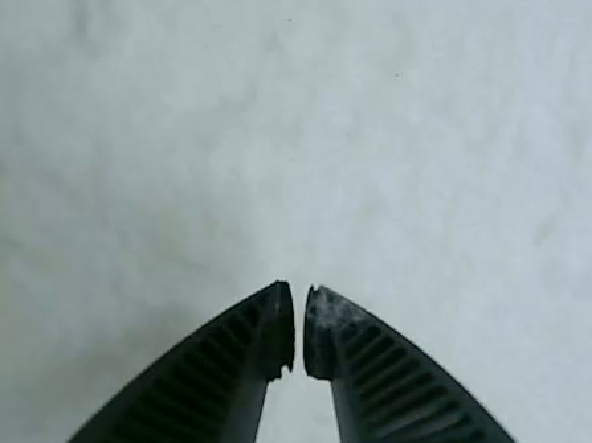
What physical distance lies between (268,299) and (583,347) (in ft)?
0.487

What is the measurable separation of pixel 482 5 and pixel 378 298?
0.349 ft

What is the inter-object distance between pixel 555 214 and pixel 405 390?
0.469 ft

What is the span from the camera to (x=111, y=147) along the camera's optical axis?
0.535 ft

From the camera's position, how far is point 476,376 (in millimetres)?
202

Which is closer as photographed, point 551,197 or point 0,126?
point 0,126

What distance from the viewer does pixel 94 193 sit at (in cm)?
16.1

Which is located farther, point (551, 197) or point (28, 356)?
point (551, 197)

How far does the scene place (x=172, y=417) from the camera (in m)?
0.095

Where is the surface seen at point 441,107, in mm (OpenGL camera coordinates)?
(49, 38, -198)

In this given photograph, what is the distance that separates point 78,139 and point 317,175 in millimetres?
67

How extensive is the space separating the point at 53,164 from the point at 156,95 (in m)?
0.032

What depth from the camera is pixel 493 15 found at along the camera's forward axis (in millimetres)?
204

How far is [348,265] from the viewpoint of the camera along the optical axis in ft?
0.609

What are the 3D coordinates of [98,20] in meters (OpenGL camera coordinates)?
(-0.051, 0.053, -0.163)

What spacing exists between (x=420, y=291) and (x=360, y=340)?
0.087m

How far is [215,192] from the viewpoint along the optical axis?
172 millimetres

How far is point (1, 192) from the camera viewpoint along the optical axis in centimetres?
15.4

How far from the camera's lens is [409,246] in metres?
0.193

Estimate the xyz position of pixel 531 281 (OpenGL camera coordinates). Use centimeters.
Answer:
(8.6, -2.2, -21.1)
